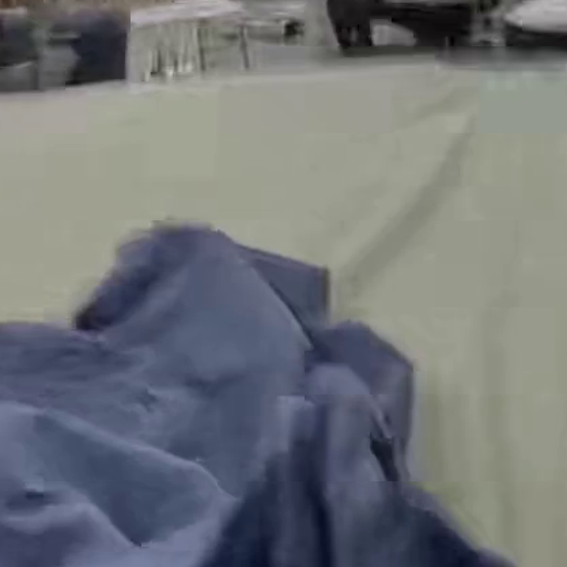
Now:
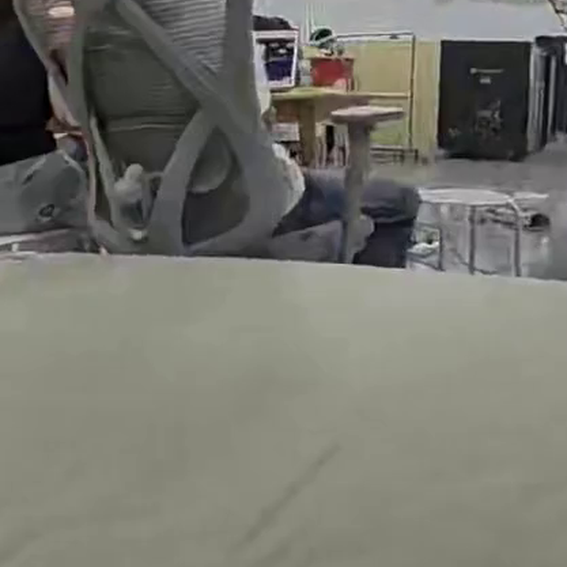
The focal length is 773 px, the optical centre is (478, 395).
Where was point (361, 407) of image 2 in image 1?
out of view
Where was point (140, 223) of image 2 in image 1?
out of view
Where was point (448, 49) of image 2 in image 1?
out of view
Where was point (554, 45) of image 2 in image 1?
out of view
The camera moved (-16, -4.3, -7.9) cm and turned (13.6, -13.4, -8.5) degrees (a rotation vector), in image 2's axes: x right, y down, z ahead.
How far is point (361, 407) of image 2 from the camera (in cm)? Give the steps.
In image 1: out of view, so can't triangulate
Estimated depth ≈ 65.2 cm
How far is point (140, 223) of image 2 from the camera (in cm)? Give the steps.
In image 1: out of view, so can't triangulate
Estimated depth ≈ 131.8 cm
